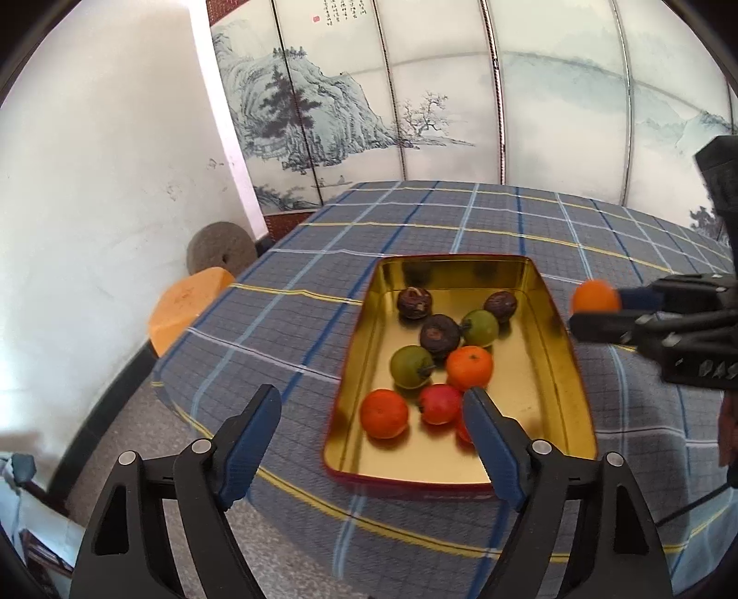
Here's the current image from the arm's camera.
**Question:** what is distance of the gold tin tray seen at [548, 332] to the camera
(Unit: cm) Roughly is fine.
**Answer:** Roughly 22 cm.

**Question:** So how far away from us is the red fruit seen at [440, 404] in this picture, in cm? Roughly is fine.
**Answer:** Roughly 19 cm.

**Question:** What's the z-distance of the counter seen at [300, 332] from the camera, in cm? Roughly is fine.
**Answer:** Roughly 32 cm.

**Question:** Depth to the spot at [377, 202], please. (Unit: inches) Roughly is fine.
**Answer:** Roughly 24 in.

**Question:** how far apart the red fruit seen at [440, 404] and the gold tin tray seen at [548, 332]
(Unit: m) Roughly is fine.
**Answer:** Roughly 0.13 m.

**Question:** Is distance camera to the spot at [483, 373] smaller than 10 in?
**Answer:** Yes.

